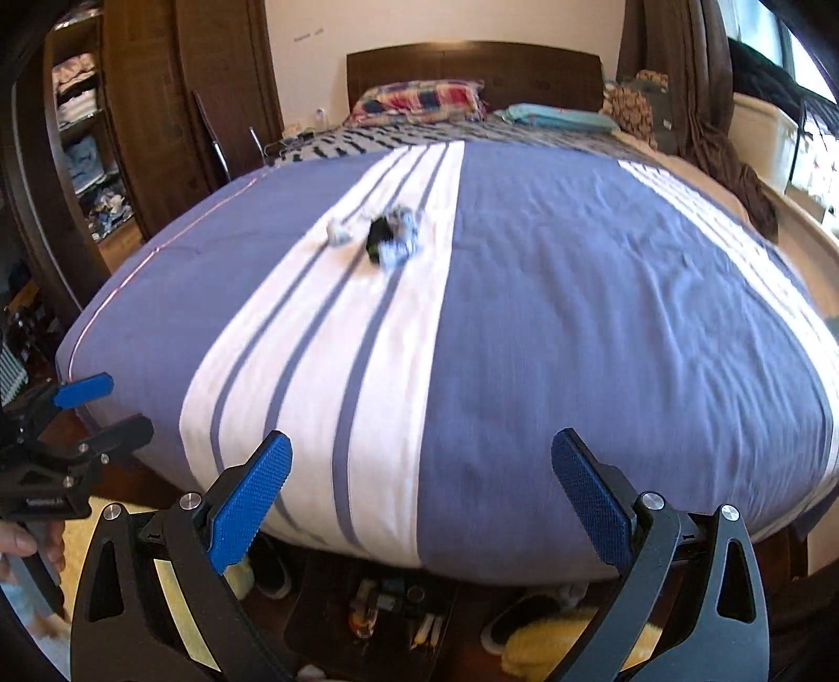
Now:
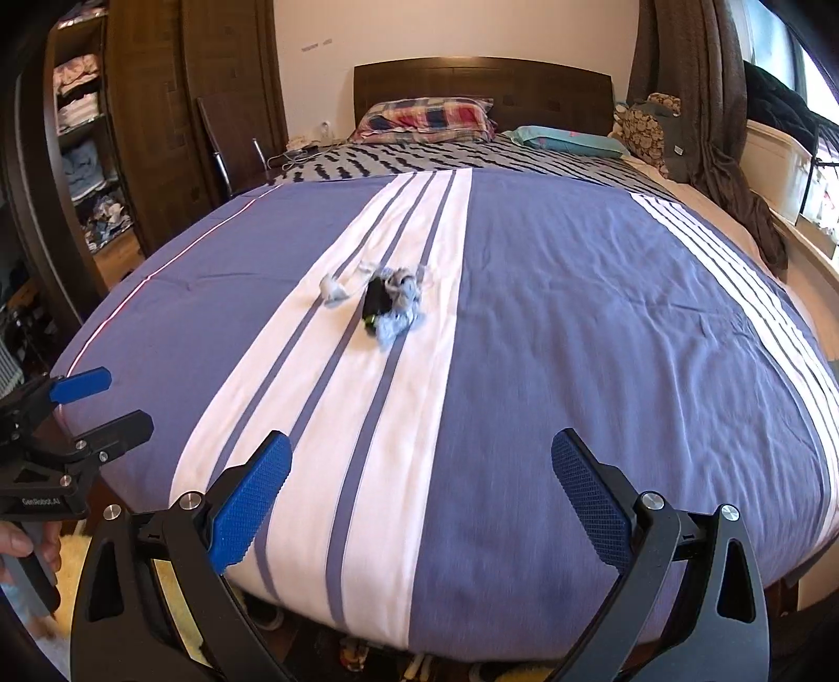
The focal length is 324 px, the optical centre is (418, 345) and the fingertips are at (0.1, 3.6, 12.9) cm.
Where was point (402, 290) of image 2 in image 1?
[402, 222]
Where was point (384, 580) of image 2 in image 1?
[390, 461]
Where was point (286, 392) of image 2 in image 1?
[296, 312]
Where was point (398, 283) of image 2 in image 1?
[398, 215]
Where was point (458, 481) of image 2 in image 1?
[460, 363]
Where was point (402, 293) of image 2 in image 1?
[402, 225]
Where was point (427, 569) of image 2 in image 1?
[433, 440]
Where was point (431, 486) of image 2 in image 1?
[433, 370]
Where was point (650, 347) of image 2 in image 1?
[633, 270]
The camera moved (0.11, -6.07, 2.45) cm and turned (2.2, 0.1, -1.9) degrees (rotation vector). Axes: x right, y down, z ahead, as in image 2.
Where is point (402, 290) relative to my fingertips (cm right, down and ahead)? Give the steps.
Match in image 1: (402, 222)
Lens distortion: too large to triangulate
Depth by eye ≈ 27.7 cm
Right of the camera = (x - centre x) * depth / focal length = (402 - 418) * 27.7 / 324 = -1.4 cm
Down from the camera = (y - centre y) * depth / focal length = (290 - 345) * 27.7 / 324 = -4.7 cm
Offset = (right, down, depth) - fingertips = (-1.4, -4.7, 27.7) - (0.1, 3.6, 12.9) = (-1.5, -8.3, 14.8) cm
Would the fingertips close on that exact spot? no
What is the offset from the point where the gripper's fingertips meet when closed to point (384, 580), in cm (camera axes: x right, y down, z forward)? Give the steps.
Match in image 1: (390, 461)
Lens distortion: too large to triangulate
Depth by eye ≈ 14.5 cm
Right of the camera ≈ -1.9 cm
Down from the camera ≈ 13.1 cm
Offset = (right, down, depth) - fingertips = (-1.9, 13.1, 14.5) - (0.1, 3.6, 12.9) = (-2.0, 9.5, 1.6) cm
Would the fingertips close on that exact spot? no
